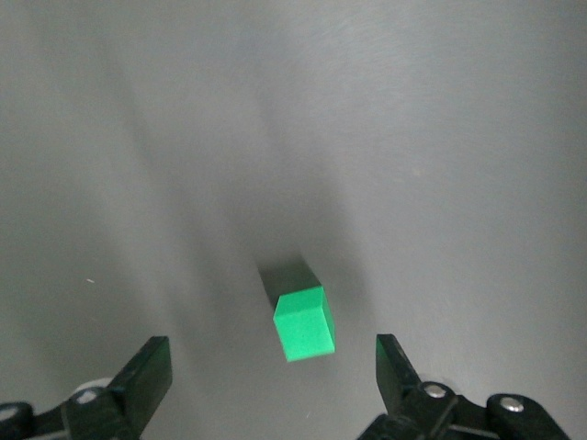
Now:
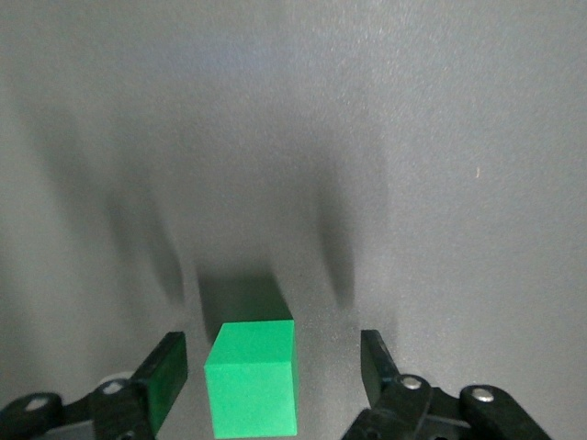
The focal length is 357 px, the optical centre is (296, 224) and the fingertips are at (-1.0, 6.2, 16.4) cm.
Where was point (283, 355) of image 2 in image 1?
[317, 304]
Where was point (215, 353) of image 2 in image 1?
[277, 311]
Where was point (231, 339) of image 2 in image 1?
[286, 302]
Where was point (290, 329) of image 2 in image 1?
[321, 291]
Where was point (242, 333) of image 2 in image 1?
[292, 298]
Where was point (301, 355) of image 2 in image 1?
[332, 306]
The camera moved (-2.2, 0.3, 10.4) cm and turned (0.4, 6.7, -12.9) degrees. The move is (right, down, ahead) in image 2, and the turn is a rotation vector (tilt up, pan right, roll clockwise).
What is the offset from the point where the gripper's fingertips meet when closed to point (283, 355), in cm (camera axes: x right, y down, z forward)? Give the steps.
Same point in image 1: (317, 304)
Lens distortion: small
Without the rotation = (317, 304) rotated by (-0.4, -6.7, 12.9) degrees = (257, 305)
Disparity in y = 305 - 355 = -50 px
Pixels from centre = 305 - 224 = 81 px
Depth = (focal length * move down - pixels from centre * move ahead) / disparity = (357 * 0.3 - 81 * 10.4) / (-50) = (107.1 - 842.4) / (-50) = -735.3 / (-50) = 14.7 cm
Right of the camera = (x - centre x) * depth / focal length = (283 - 296) * 14.7 / 357 = -0.5 cm
Down from the camera = (y - centre y) * depth / focal length = (355 - 224) * 14.7 / 357 = 5.4 cm
From the fingertips = (right, down, depth) - fingertips = (-0.5, 5.4, 14.7) - (-1.0, 6.2, 16.4) = (0.5, -0.8, -1.7) cm
Is that point where the fingertips would close? yes
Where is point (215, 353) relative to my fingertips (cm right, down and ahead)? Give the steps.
Same point in image 1: (277, 311)
Lens distortion: small
Without the rotation = (277, 311) rotated by (-0.4, -6.7, 12.9) degrees = (215, 304)
Disparity in y = 304 - 353 = -49 px
Pixels from centre = 304 - 224 = 80 px
Depth = (focal length * move down - pixels from centre * move ahead) / disparity = (357 * 0.3 - 80 * 10.4) / (-49) = (107.1 - 832) / (-49) = -724.9 / (-49) = 14.8 cm
Right of the camera = (x - centre x) * depth / focal length = (215 - 296) * 14.8 / 357 = -3.4 cm
Down from the camera = (y - centre y) * depth / focal length = (353 - 224) * 14.8 / 357 = 5.3 cm
From the fingertips = (right, down, depth) - fingertips = (-3.4, 5.3, 14.8) - (-1.0, 6.2, 16.4) = (-2.4, -0.9, -1.6) cm
Is that point where the fingertips would close? maybe
